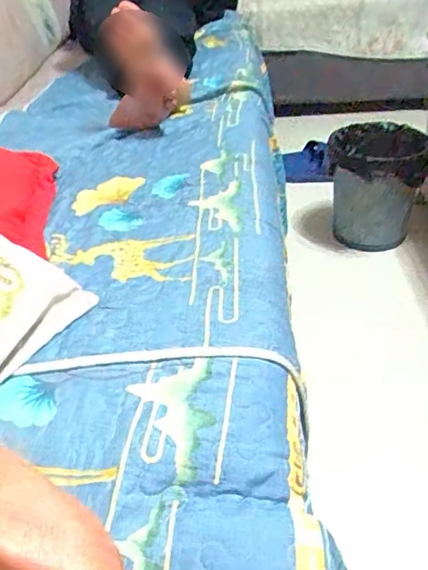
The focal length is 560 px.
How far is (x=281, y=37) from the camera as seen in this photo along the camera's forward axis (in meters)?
1.92

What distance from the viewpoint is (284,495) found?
0.46 meters

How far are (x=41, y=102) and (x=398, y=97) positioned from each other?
133.9cm

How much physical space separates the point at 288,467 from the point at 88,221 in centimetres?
48.0

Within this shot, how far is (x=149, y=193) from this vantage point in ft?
2.79

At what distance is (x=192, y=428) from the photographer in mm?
487

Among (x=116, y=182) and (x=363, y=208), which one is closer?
(x=116, y=182)

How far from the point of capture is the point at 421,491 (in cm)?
122.7

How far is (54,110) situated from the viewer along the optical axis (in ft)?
4.10

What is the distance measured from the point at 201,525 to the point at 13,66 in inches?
49.86

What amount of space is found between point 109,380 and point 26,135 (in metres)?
0.72

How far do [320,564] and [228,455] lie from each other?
0.374 feet

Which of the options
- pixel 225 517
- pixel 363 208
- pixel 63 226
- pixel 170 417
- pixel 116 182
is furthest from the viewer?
pixel 363 208

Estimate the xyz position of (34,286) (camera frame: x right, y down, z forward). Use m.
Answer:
(-0.191, 0.001, 0.601)

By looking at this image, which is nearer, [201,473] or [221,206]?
[201,473]

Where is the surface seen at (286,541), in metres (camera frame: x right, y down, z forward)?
(0.056, 0.198, 0.418)

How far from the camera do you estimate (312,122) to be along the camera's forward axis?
6.919ft

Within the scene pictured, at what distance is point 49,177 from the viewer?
2.995ft

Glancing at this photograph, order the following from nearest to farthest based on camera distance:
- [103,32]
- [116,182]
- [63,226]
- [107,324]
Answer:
[107,324]
[63,226]
[116,182]
[103,32]

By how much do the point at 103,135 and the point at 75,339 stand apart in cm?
56.2

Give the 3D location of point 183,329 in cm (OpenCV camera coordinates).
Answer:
(-3.3, 4.7, 59.1)

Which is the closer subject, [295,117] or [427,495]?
[427,495]

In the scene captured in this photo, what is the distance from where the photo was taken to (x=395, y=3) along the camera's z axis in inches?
74.49
